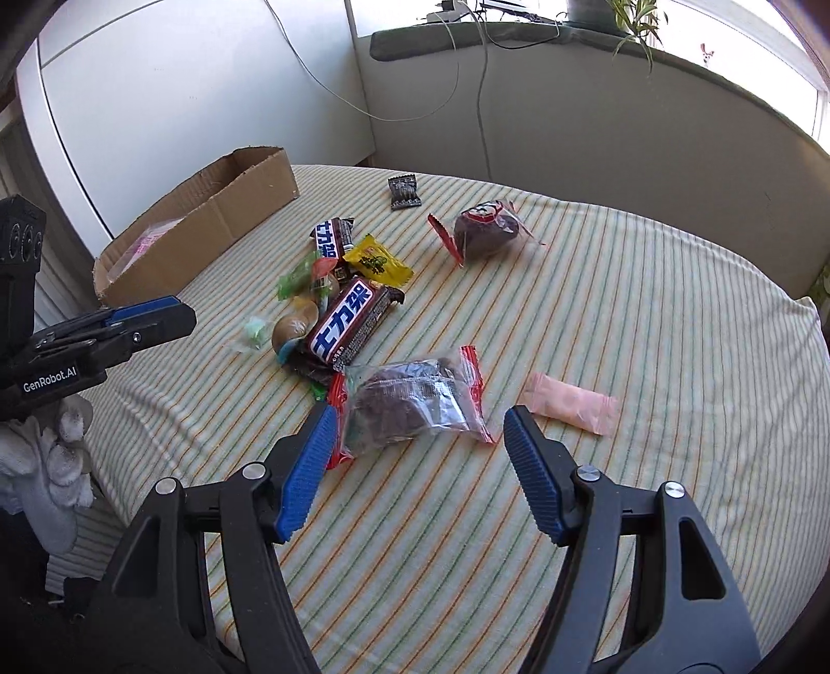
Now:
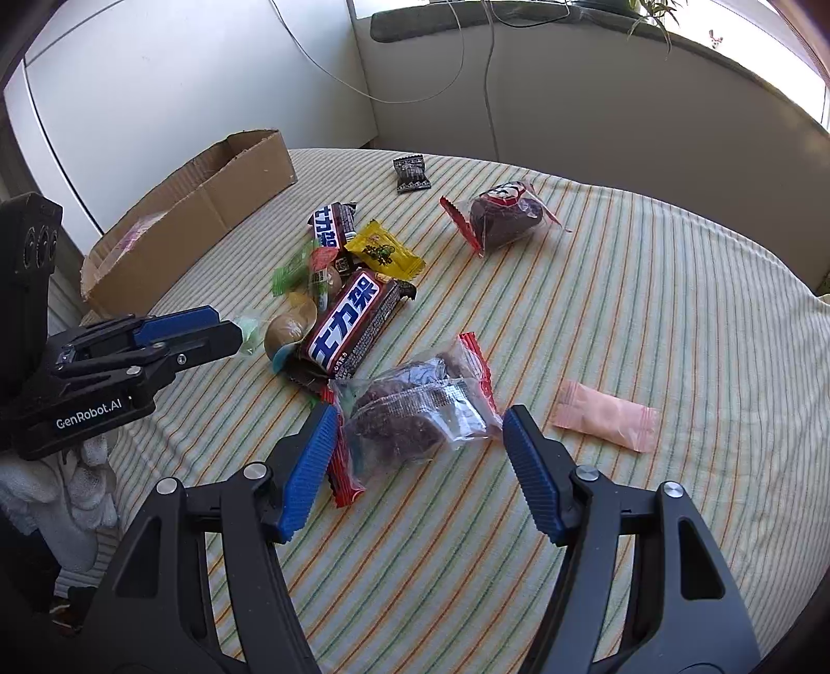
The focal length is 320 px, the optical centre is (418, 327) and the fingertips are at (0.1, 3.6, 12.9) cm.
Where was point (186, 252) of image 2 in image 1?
[196, 259]
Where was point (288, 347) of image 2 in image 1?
[293, 342]
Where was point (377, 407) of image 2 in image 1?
[375, 388]
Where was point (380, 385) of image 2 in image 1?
[380, 372]
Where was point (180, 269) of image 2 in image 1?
[190, 274]
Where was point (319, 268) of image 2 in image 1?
[320, 276]
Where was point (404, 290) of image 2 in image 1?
[394, 295]
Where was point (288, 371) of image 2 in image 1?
[292, 364]
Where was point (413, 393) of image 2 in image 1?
[407, 382]
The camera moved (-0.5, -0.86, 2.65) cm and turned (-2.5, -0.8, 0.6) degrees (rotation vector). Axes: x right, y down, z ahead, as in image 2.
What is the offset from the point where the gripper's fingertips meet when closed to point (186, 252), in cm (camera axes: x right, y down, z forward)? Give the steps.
Match in image 1: (196, 259)
Lens distortion: too large to triangulate
Depth by eye ≈ 23.5 cm
Right of the camera ≈ -21.6 cm
Down from the camera ≈ -7.0 cm
From the fingertips = (right, down, depth) - fingertips = (-21.6, -7.0, 23.5) - (0.1, 3.6, 12.9) = (-21.7, -10.6, 10.6) cm
Between the fingers? no
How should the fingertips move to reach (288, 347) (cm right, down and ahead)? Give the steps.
Match in image 1: (293, 342)
Lens distortion: small
Corrected for the turn = (293, 342) rotated by (2.5, 0.8, -0.6) degrees = (298, 329)
Disparity in y = 329 - 347 = -18 px
Pixels from centre = 329 - 327 = 2 px
Depth = (focal length × move down - pixels from centre × move ahead) / disparity = (320 × (-0.86) - 2 × 2.65) / (-18) = (-275.2 - 5.3) / (-18) = -280.5 / (-18) = 15.6 cm
Right of the camera ≈ -6.7 cm
Down from the camera ≈ 1.0 cm
From the fingertips = (right, down, depth) - fingertips = (-6.7, 1.0, 15.6) - (0.1, 3.6, 12.9) = (-6.8, -2.6, 2.7) cm
Between the fingers? no
